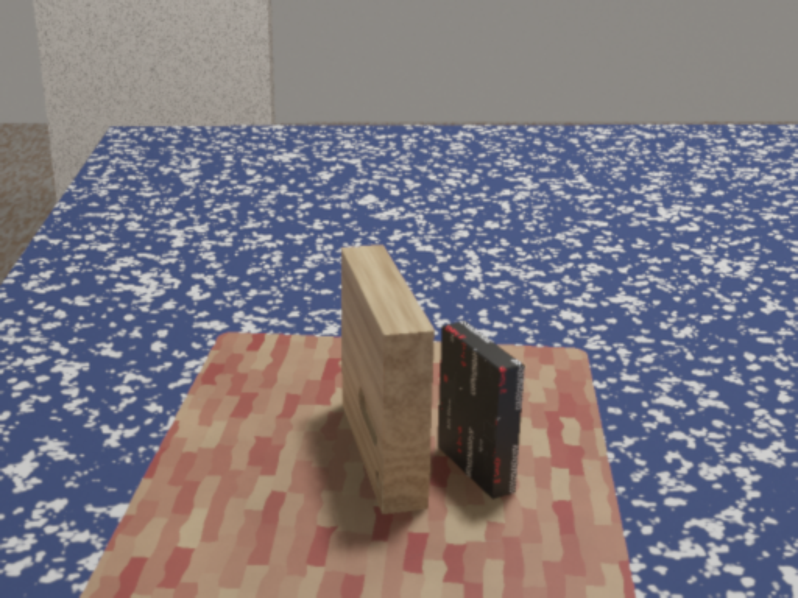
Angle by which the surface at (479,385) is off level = 90 deg
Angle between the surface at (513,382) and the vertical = 0 deg
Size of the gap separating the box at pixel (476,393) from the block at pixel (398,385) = 1.9 cm
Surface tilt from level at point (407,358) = 90 deg
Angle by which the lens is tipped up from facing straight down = 66 deg
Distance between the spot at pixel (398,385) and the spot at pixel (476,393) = 5.5 cm
